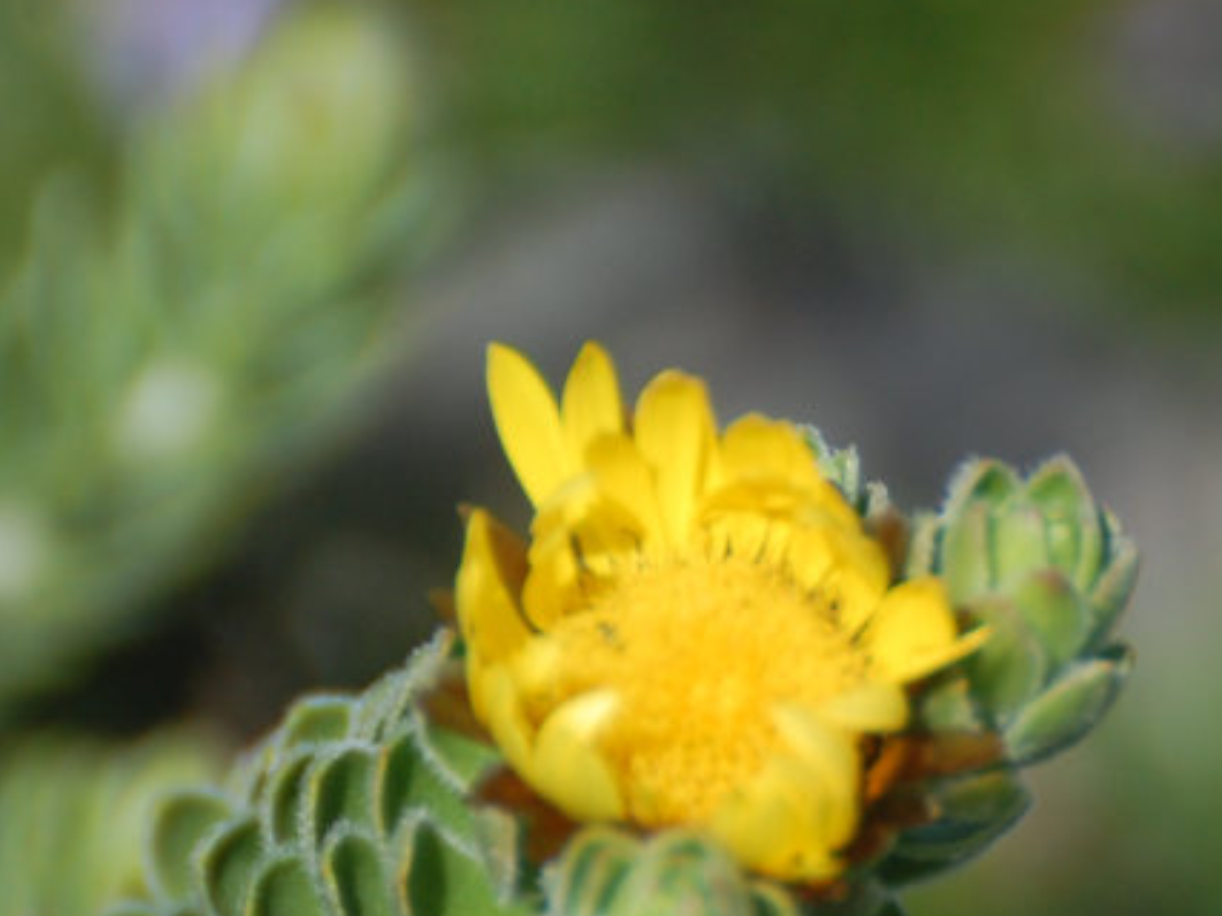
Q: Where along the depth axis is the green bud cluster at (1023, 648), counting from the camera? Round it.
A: around 4 in
